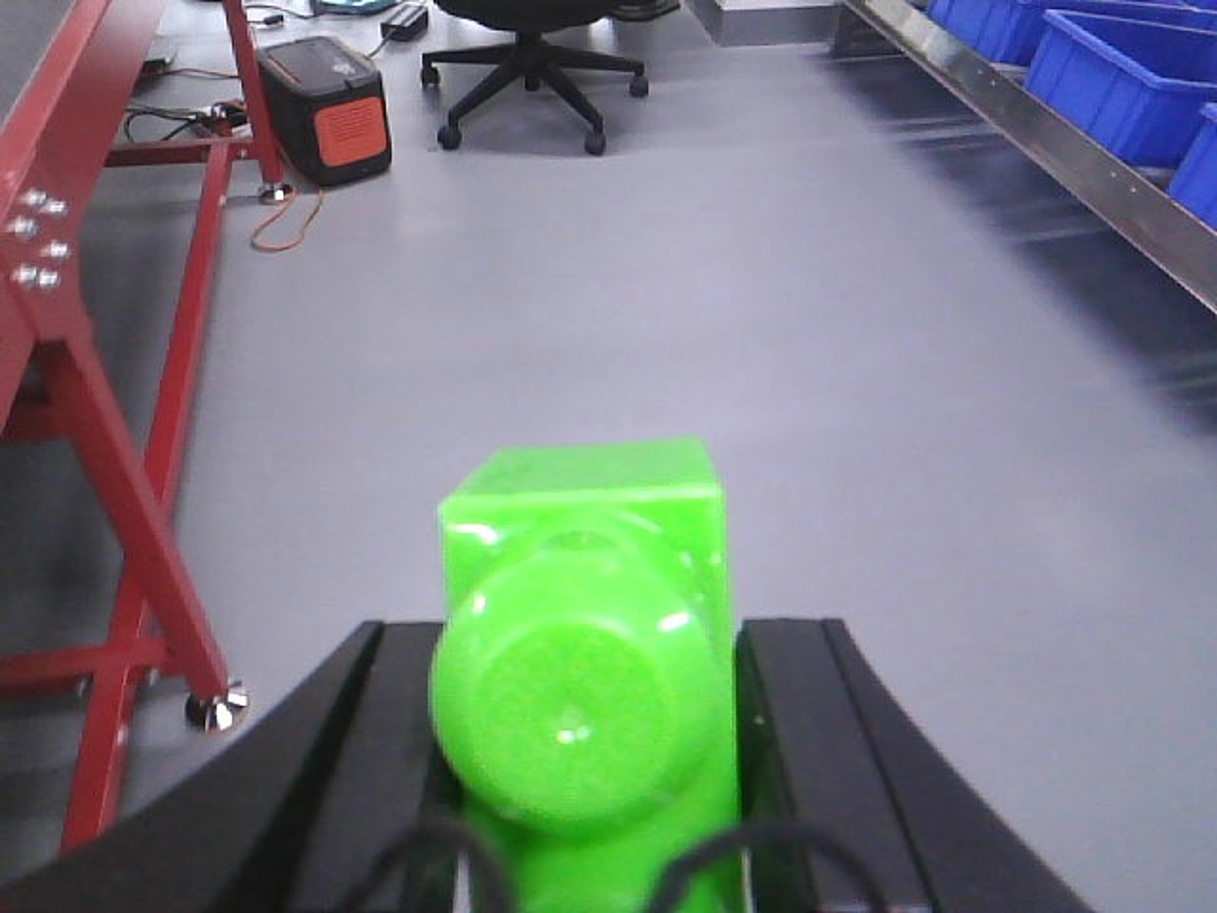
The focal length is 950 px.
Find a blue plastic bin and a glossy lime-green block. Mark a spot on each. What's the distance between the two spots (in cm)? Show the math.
Blue plastic bin: at (1134, 84), depth: about 168.3 cm
Glossy lime-green block: at (584, 685), depth: about 8.5 cm
Gap across the image: about 114.7 cm
Depth gap = 168.3 - 8.5 = 159.8 cm
Total distance = sqrt(gap across the image^2 + depth gap^2) = sqrt(114.7^2 + 159.8^2) = 196.7 cm
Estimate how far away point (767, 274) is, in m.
2.057
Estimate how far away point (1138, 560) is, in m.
1.520
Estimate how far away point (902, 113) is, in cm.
265.4
